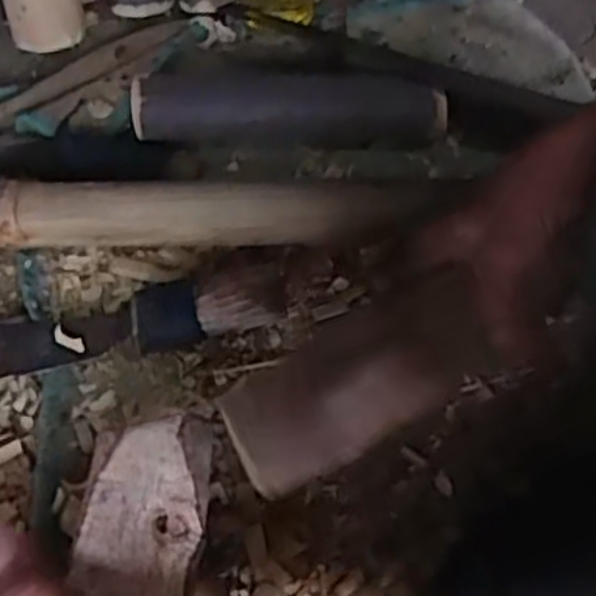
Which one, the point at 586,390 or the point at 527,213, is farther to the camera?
the point at 586,390

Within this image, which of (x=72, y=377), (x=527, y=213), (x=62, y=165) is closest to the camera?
(x=527, y=213)

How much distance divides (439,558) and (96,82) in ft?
1.587

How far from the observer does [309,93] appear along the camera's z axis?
0.702 m

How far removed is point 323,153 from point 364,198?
93 mm

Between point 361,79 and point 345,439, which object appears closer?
point 345,439

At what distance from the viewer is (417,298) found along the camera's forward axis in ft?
1.727

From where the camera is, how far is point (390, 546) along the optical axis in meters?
0.567

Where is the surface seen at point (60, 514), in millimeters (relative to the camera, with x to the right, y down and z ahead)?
(-153, 138, 564)

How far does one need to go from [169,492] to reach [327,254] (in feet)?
0.757

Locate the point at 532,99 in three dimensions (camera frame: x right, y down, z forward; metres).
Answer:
(0.206, -0.174, 0.735)

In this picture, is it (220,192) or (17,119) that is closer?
(220,192)

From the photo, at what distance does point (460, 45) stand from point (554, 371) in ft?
1.121

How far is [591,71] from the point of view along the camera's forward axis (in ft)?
2.601

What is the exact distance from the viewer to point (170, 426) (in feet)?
1.754

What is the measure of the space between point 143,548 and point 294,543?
10.4 centimetres

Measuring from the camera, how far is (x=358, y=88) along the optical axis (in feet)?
2.322

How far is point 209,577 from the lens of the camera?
21.84 inches

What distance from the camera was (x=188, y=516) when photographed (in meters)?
0.517

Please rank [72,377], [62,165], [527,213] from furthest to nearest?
[62,165] → [72,377] → [527,213]

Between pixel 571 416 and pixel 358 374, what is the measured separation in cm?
20.2

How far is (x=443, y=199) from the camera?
64.9 centimetres

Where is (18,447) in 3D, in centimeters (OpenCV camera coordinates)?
(-19.2, 10.2, 59.7)
